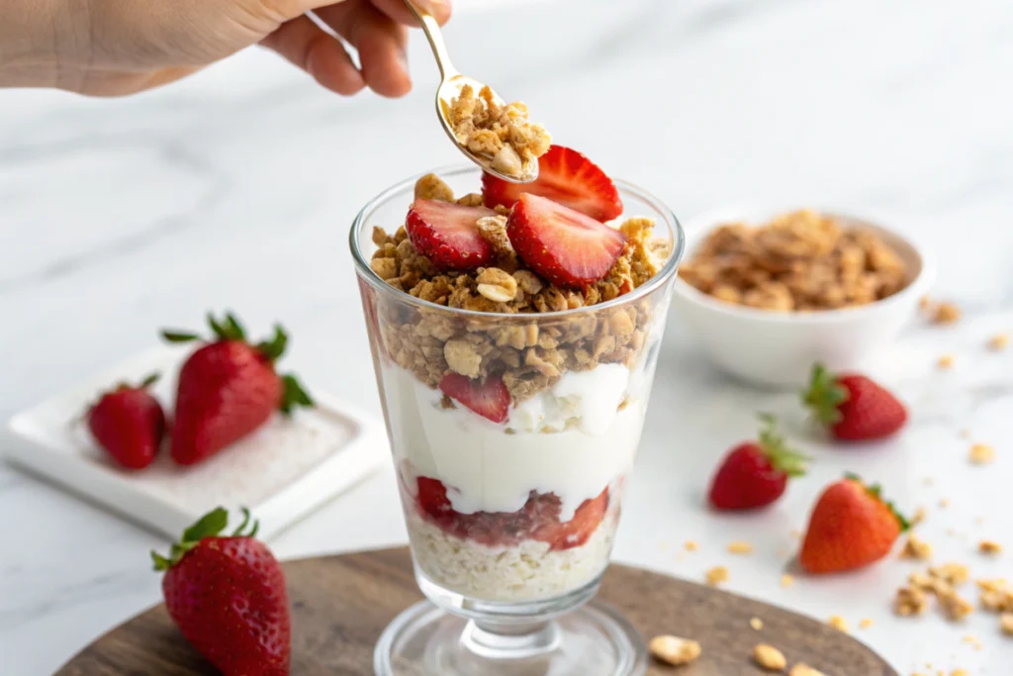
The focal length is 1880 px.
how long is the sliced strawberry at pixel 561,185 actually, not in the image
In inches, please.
1.5
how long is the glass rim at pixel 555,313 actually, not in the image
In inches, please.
3.6
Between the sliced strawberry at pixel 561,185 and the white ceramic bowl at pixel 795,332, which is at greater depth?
white ceramic bowl
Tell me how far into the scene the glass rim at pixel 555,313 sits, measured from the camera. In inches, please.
19.6
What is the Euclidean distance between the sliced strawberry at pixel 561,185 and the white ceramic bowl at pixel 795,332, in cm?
19.4
